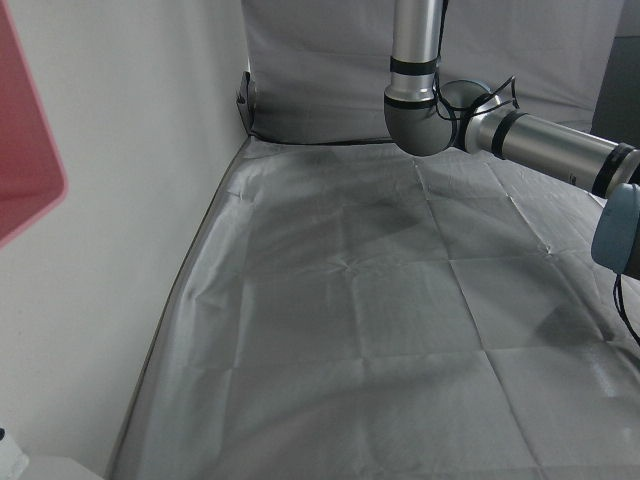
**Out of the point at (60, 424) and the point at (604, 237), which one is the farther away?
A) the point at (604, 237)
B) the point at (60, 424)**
A)

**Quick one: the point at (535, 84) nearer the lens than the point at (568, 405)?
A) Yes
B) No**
B)

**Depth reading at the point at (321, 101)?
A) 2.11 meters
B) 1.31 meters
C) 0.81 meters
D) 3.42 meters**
B)

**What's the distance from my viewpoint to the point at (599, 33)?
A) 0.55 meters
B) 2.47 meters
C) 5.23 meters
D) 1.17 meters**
D)

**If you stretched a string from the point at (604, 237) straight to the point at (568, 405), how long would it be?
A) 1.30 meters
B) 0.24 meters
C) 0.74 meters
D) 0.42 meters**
B)

